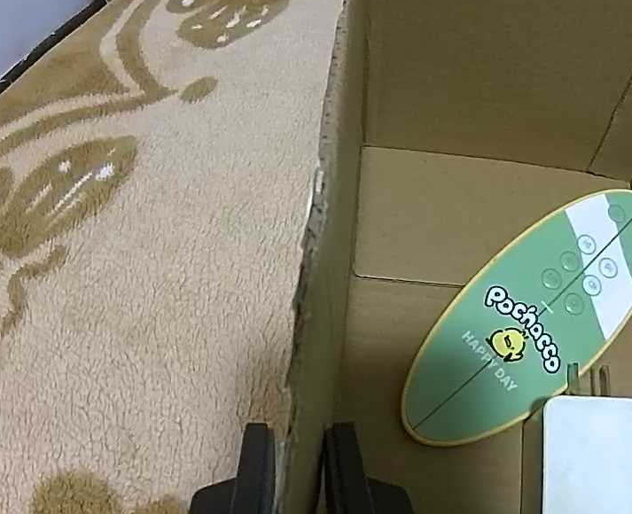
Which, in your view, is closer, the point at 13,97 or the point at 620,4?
the point at 620,4

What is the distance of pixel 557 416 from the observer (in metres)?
0.156

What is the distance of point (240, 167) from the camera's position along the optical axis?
26.3 cm

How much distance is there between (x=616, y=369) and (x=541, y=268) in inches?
1.97

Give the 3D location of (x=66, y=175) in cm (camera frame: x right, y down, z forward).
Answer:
(-13.7, -4.7, 27.8)

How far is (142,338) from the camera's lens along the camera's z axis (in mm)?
212

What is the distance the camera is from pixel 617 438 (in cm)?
15.0

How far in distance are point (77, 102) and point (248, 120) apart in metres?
0.127

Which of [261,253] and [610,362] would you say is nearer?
[610,362]

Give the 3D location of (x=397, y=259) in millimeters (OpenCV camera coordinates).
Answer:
(31, 1, 210)

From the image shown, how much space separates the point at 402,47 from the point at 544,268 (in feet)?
0.323

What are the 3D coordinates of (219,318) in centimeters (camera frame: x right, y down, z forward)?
(-3.8, 2.4, 21.4)

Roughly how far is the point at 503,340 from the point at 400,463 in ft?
0.183

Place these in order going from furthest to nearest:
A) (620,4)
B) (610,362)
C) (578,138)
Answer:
(578,138) → (610,362) → (620,4)

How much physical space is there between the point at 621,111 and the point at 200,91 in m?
0.225

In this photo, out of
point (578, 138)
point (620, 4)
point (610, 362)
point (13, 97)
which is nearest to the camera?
point (620, 4)

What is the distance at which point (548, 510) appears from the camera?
141 mm

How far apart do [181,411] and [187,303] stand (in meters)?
0.047

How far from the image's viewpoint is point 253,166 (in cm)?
26.2

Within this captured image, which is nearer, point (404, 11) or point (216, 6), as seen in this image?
point (404, 11)

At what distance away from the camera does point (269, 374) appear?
0.652ft

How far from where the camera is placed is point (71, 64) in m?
0.355

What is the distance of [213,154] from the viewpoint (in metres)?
0.271
